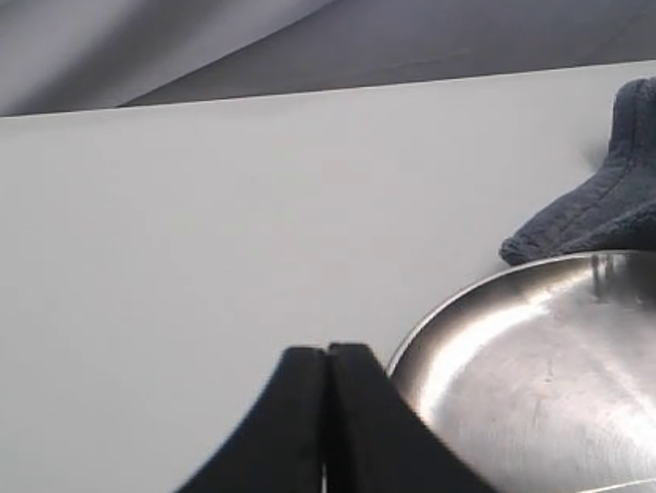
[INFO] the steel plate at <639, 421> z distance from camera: 32.8 cm
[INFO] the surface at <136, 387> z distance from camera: 37.4 cm
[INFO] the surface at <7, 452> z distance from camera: 34.9 cm
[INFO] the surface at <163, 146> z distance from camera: 56.6 cm
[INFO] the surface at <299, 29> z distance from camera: 112.7 cm
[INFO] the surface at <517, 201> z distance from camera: 48.3 cm
